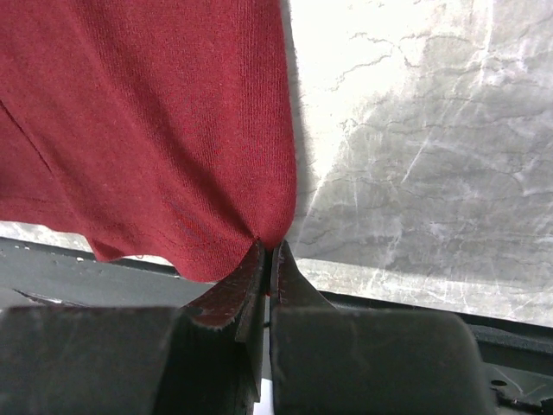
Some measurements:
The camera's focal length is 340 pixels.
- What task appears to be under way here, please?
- Grasping or handling fabric
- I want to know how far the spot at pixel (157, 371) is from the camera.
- 0.030 m from the camera.
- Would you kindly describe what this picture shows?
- A dark gripper holds the edge of a piece of dark red fabric over a pale grey, marbled surface with a black edge.
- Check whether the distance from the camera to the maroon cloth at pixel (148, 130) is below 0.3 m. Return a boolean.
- true
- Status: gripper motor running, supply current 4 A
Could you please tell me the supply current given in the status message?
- 4 A
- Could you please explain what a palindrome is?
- A palindrome is a word or phrase that reads the same forwards and backwards, such as "level".
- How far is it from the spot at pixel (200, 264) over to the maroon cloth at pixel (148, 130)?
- 0.070 m or so.
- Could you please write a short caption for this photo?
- Gripper pinching dark red fabric
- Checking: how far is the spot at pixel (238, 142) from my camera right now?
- Somewhere near 0.114 m.
